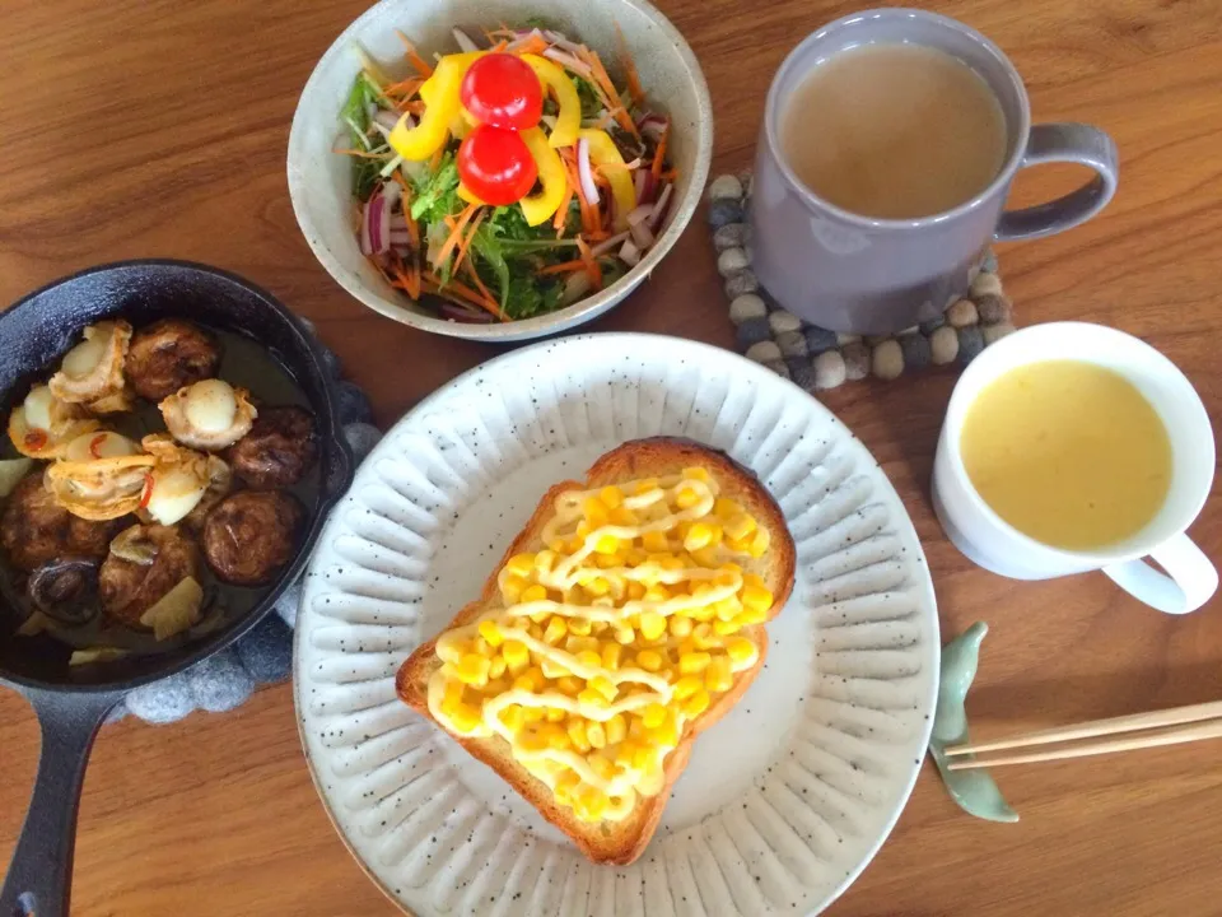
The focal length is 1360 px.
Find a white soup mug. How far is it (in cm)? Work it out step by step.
Location: (1122, 554)
Edge pixels: (969, 368), (1216, 585)
Size in the image = √((1216 − 969)² + (585 − 368)²) = 329 px
Actual size ≈ 10.4 cm
Depth = focal length × actual size / size in the image = 1360 × 10.4 / 329 = 43.0 cm
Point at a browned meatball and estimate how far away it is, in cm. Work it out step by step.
Location: (144, 569)
Edge pixels: (102, 608), (185, 535)
Size in the image = √((185 − 102)² + (608 − 535)²) = 111 px
Actual size ≈ 3.7 cm
Depth = focal length × actual size / size in the image = 1360 × 3.7 / 111 = 45.3 cm
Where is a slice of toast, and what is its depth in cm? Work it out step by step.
Location: (530, 538)
Edge pixels: (537, 805), (717, 454)
Size in the image = √((717 − 537)² + (805 − 454)²) = 394 px
Actual size ≈ 13.1 cm
Depth = focal length × actual size / size in the image = 1360 × 13.1 / 394 = 45.2 cm
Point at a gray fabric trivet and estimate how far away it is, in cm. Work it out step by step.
Location: (267, 636)
Edge pixels: (176, 720), (367, 399)
Size in the image = √((367 − 176)² + (720 − 399)²) = 374 px
Actual size ≈ 12.7 cm
Depth = focal length × actual size / size in the image = 1360 × 12.7 / 374 = 46.2 cm
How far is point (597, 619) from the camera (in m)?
0.430
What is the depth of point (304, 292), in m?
0.506
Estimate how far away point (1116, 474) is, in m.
0.438
